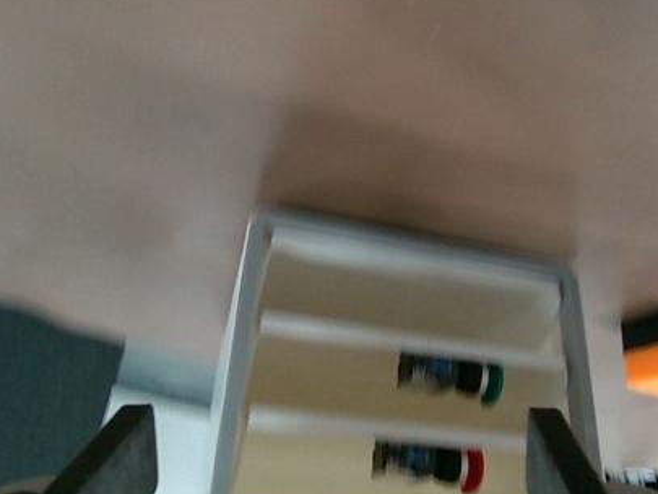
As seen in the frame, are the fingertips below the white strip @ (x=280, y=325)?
Yes.
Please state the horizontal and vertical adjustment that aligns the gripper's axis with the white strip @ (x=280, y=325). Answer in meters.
Move the gripper 0.062 meters to the left and 0.051 meters down.
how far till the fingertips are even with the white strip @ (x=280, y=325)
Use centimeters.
Close to 28.5 centimeters.
